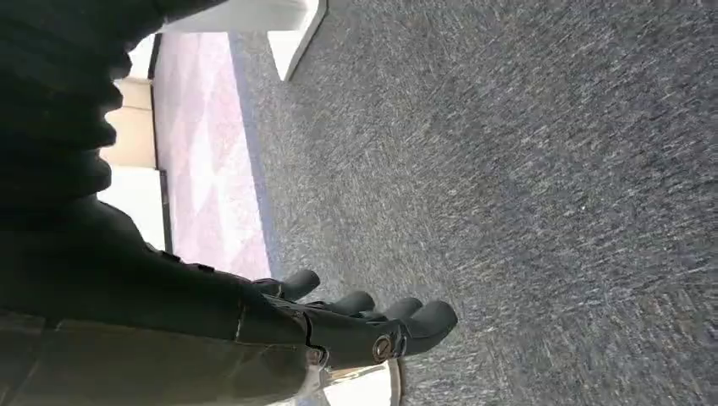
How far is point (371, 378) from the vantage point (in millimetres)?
870
